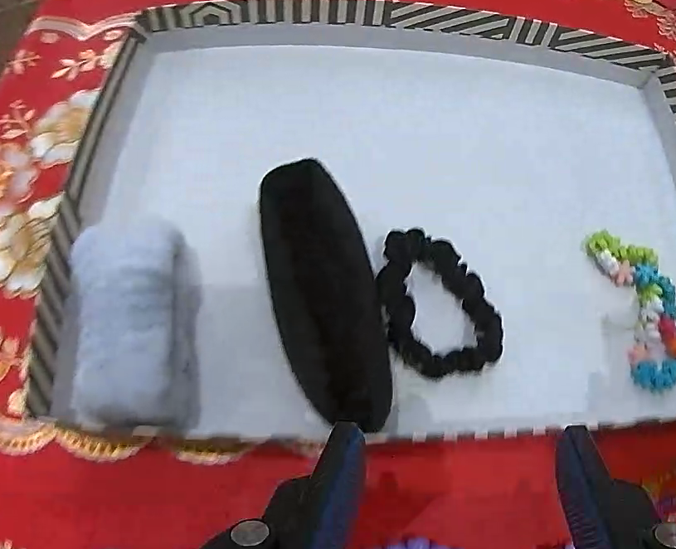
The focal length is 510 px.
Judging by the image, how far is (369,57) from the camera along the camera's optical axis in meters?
0.283

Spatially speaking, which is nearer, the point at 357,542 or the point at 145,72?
the point at 357,542

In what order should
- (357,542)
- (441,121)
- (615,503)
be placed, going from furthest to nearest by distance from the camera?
(441,121)
(357,542)
(615,503)

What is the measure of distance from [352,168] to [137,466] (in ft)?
0.559

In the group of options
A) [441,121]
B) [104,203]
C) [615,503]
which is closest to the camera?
[615,503]

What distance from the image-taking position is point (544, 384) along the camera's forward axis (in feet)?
0.681

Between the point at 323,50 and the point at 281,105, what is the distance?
0.049 metres

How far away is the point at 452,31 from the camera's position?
270 mm

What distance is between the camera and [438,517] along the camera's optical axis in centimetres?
18.8

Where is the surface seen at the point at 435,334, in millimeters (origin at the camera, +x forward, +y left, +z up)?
(217, -42, -26)

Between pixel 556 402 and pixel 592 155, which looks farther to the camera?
pixel 592 155

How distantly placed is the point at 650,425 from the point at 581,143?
0.532 feet

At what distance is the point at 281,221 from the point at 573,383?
0.474 feet

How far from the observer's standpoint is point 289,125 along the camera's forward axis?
0.262m

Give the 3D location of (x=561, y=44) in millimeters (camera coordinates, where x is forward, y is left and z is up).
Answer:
(267, -127, 144)

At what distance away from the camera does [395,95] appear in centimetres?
27.1

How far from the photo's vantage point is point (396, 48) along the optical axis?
0.286 metres

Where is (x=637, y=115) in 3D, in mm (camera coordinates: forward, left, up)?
(275, -185, 107)

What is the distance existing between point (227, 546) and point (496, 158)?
232 mm

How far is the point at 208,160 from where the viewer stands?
0.253 metres

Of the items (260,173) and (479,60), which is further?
(479,60)

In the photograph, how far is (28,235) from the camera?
0.240 meters

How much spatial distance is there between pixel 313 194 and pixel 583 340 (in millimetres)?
139
